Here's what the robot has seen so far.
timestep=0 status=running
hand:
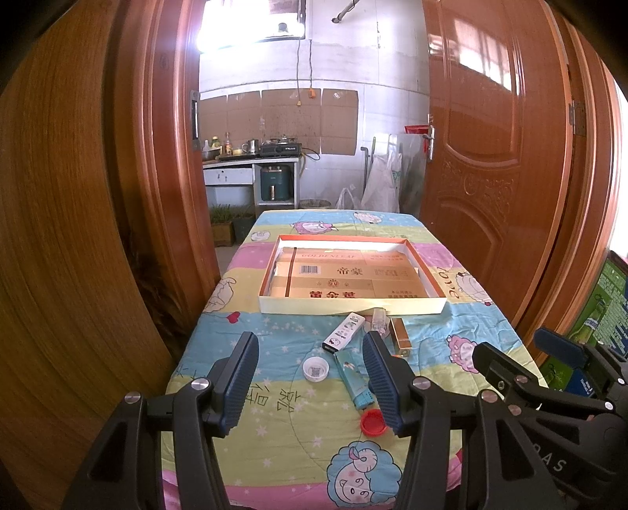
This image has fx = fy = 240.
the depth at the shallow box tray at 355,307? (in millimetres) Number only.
356
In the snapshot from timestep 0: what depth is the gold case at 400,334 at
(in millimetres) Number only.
307
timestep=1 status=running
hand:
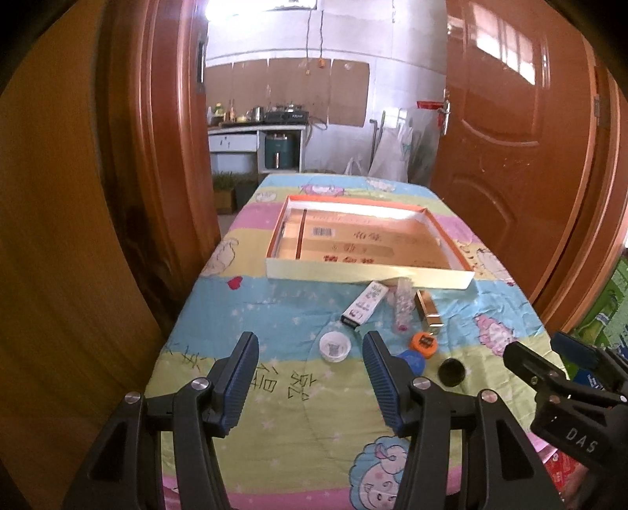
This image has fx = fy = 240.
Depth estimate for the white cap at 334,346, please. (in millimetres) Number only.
239
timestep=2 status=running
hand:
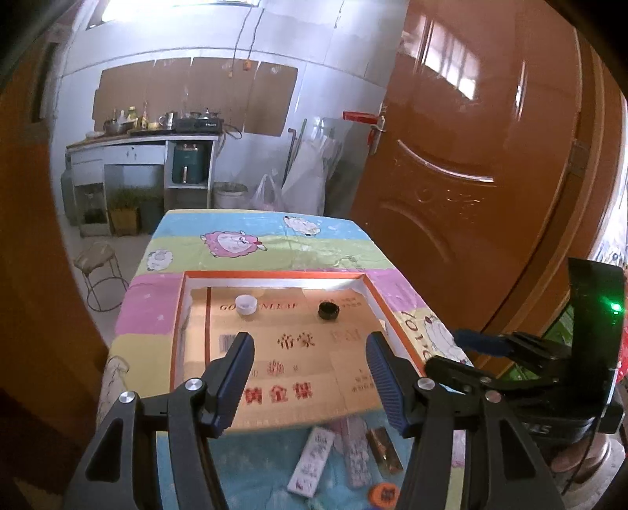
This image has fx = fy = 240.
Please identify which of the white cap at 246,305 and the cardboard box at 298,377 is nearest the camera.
cardboard box
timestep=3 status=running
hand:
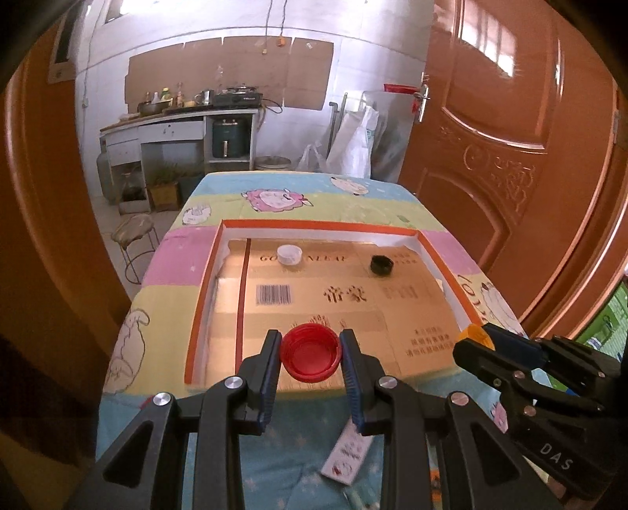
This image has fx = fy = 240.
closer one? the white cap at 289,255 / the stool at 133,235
white cap
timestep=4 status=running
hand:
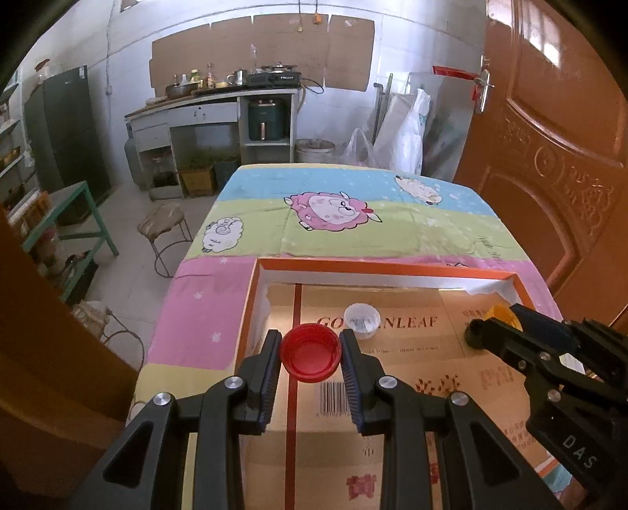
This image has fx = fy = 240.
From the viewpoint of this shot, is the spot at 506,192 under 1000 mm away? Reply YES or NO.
YES
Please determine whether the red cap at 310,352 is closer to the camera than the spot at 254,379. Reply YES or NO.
NO
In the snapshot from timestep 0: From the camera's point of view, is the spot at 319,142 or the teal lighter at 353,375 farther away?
spot at 319,142
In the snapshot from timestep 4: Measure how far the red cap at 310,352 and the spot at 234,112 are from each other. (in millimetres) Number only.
1512
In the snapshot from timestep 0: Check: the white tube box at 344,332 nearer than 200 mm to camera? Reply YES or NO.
NO
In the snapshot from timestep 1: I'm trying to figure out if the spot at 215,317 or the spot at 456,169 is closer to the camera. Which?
spot at 215,317
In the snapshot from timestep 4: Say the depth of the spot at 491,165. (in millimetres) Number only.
605
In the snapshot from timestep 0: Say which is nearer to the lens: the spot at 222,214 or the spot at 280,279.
spot at 280,279
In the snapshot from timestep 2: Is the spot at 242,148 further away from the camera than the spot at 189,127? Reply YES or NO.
YES
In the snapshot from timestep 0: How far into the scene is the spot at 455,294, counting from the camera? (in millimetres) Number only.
409
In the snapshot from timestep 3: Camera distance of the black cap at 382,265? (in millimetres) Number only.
302
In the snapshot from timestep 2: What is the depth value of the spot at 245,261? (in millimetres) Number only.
427
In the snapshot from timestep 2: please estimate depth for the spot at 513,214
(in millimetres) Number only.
442
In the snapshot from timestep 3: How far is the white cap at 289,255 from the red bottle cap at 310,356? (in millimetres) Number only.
189
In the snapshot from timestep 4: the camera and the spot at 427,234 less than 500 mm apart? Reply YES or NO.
YES
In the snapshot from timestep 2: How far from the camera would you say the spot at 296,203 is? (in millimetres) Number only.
1479
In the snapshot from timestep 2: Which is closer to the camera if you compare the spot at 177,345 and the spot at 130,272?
spot at 177,345
